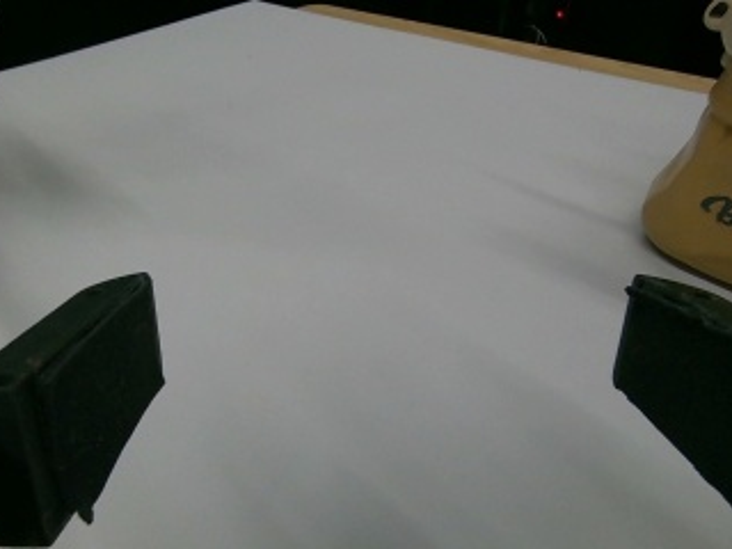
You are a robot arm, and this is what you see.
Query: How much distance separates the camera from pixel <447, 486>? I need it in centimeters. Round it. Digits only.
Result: 14
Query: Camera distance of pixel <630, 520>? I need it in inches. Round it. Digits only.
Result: 5
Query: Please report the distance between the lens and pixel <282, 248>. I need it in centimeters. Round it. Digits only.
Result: 23
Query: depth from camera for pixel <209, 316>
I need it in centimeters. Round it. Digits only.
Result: 20
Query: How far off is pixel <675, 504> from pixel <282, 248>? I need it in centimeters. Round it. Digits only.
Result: 17
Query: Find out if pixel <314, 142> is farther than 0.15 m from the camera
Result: Yes.
